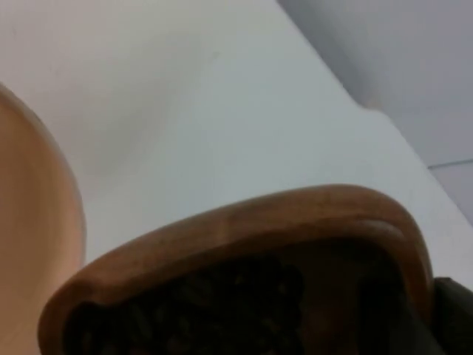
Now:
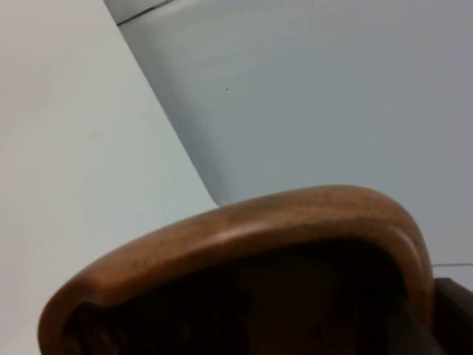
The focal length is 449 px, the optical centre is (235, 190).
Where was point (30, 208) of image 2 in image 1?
[162, 142]
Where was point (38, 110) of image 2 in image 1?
[148, 39]
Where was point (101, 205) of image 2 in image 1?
[230, 126]
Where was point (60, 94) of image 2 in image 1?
[166, 16]
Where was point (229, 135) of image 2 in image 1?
[360, 17]
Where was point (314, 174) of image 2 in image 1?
out of view
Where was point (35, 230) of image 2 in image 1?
[171, 162]
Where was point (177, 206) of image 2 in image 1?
[312, 113]
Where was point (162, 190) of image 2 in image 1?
[291, 98]
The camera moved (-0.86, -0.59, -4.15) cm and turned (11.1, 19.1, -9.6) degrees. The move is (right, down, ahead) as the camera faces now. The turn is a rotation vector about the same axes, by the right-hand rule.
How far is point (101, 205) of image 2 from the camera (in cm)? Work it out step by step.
Match in image 1: (230, 126)
Lens distortion: small
Without the rotation = (230, 126) rotated by (-11.1, -19.1, 9.6) degrees = (79, 200)
Disparity in x = 79 - 101 = -22 px
Pixels from centre = 79 - 235 = -156 px
Depth = (focal length * move right - pixels from centre * move ahead) / disparity = (449 * (-0.86) - (-156) * (-4.15)) / (-22) = (-386.14 - 647.4) / (-22) = -1033.54 / (-22) = 47.0 cm
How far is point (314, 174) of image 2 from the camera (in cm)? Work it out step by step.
Match in image 1: out of view, so can't triangulate
Estimated depth: about 54.9 cm
